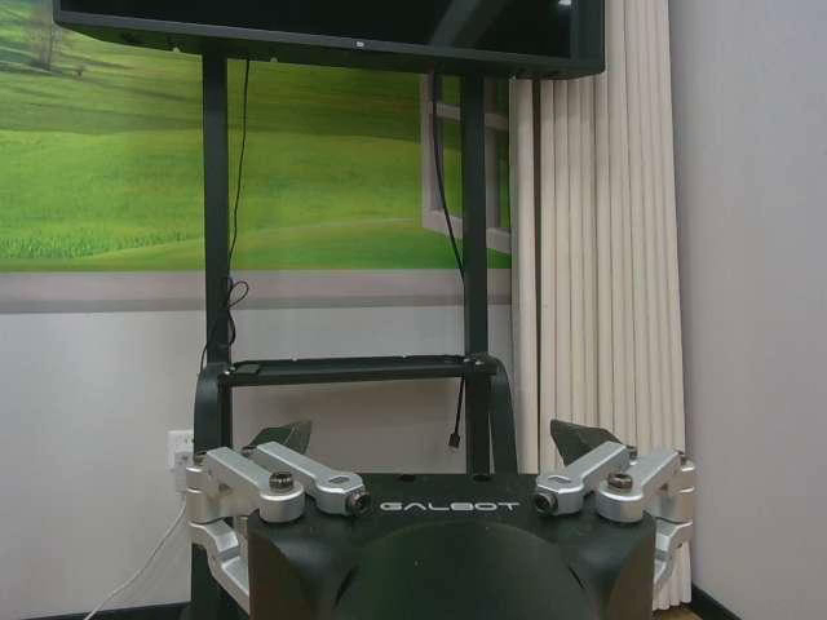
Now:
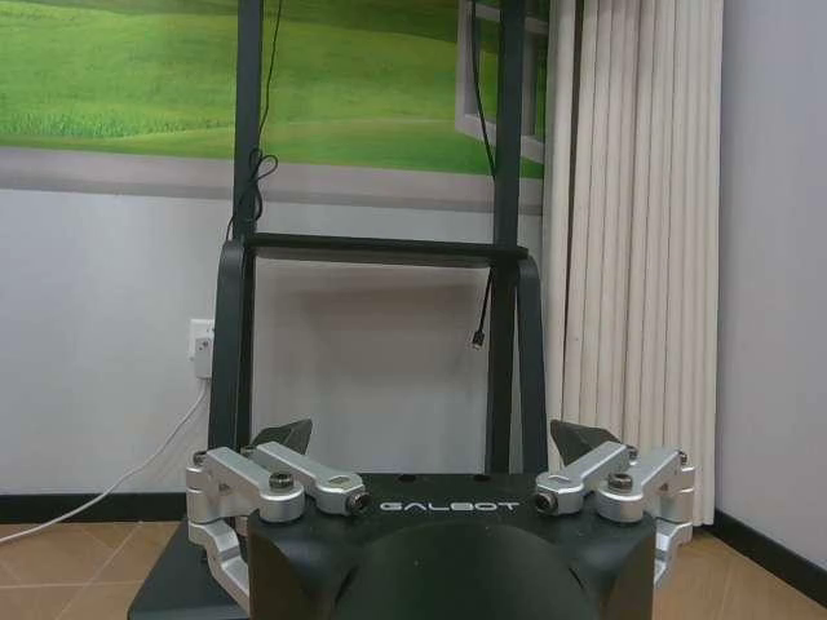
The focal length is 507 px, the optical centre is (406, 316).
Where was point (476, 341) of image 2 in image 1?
[452, 444]
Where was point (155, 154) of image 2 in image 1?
[126, 270]
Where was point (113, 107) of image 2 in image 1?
[81, 227]
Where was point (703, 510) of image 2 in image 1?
[681, 590]
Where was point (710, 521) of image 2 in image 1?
[687, 599]
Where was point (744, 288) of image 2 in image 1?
[707, 374]
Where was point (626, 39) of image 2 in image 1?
[582, 140]
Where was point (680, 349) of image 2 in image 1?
[649, 434]
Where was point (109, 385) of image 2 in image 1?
[88, 503]
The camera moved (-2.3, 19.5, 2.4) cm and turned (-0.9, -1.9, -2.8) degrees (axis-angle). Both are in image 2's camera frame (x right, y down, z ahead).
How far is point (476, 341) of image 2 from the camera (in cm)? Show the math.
In image 1: (452, 444)
Lens distortion: small
Corrected for the turn = (452, 444) rotated by (0.9, 1.9, 2.8) degrees = (463, 438)
Parallax in y = 438 − 341 = 97 px
Pixels from centre = 438 − 316 = 122 px
Depth = (focal length × move down − pixels from centre × move ahead) ÷ parallax = (507 × 19.5 − 122 × 2.4) ÷ 97 = (9886.5 − 292.8) ÷ 97 = 9593.7 ÷ 97 = 98.9 cm
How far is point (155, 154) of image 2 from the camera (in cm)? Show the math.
In image 1: (126, 270)
Lens distortion: small
Corrected for the turn = (126, 270) rotated by (0.9, 1.9, 2.8) degrees = (150, 250)
Parallax in y = 250 − 154 = 96 px
Pixels from centre = 250 − 316 = -66 px
Depth = (focal length × move down − pixels from centre × move ahead) ÷ parallax = (507 × 19.5 − (-66) × 2.4) ÷ 96 = (9886.5 − (-158.4)) ÷ 96 = 10044.9 ÷ 96 = 104.6 cm
